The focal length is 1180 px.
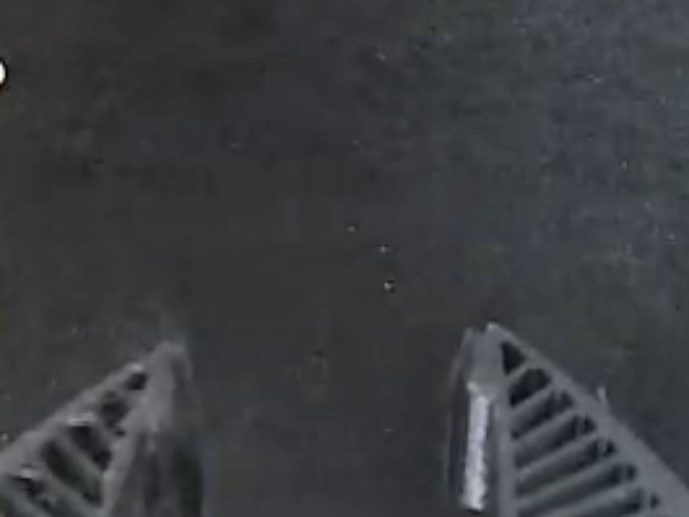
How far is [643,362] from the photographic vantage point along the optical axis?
0.199 meters

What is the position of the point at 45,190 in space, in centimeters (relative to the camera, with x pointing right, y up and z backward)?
(-5.0, 1.1, -19.7)

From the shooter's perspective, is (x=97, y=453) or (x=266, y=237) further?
(x=266, y=237)

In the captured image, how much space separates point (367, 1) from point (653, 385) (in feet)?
0.280

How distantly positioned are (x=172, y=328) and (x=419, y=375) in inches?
1.61

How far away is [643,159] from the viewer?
21.2cm

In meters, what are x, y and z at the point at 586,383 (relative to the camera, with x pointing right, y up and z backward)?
(0.039, -0.020, -0.196)

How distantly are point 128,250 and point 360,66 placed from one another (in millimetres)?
54

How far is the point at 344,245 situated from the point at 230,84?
1.43 inches

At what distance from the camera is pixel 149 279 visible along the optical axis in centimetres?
19.3

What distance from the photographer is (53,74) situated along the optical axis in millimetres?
205

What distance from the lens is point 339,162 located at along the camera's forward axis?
0.673 ft

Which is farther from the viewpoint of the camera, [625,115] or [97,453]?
[625,115]

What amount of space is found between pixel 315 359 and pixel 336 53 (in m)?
0.058

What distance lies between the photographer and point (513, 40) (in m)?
0.218

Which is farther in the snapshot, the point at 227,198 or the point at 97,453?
the point at 227,198

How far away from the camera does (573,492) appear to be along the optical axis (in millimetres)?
115

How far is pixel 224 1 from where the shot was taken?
214 mm

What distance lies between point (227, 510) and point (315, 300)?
0.122 ft

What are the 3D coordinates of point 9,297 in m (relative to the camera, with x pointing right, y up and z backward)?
(-0.054, -0.006, -0.189)

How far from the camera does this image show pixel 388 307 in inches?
7.74
